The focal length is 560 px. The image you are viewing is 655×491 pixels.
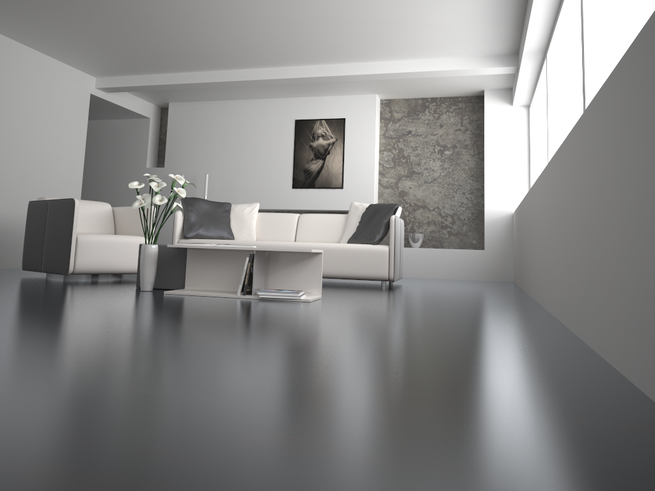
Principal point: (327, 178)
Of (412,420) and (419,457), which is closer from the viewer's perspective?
(419,457)

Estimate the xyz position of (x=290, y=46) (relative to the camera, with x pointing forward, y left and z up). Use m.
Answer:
(6.14, 0.40, 1.43)

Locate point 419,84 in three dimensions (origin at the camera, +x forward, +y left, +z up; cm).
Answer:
(732, -120, 122)

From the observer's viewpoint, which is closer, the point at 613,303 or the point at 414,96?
the point at 613,303

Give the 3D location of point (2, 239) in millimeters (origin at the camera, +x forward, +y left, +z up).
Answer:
(6072, 3507, -663)

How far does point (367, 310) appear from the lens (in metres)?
3.04

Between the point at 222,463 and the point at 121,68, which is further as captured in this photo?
the point at 121,68

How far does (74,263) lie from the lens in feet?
14.7

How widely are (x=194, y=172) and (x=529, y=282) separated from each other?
536cm

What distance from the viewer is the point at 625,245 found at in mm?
1518

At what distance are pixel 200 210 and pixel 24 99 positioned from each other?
249cm

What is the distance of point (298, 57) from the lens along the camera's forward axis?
6458mm

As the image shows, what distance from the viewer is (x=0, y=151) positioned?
6.05m

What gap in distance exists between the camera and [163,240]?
8.44 m

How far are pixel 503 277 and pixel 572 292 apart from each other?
4879 millimetres

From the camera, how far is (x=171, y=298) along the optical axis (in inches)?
130

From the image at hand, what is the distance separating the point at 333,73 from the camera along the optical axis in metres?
6.65

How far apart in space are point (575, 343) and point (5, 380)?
185 cm

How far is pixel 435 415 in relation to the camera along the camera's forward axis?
3.60 ft

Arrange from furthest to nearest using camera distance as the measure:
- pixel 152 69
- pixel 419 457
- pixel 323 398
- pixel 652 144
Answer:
pixel 152 69 → pixel 652 144 → pixel 323 398 → pixel 419 457

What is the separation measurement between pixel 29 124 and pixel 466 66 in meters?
4.99

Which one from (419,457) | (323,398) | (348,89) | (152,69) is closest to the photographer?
(419,457)

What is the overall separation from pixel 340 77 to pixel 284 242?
2.30 m
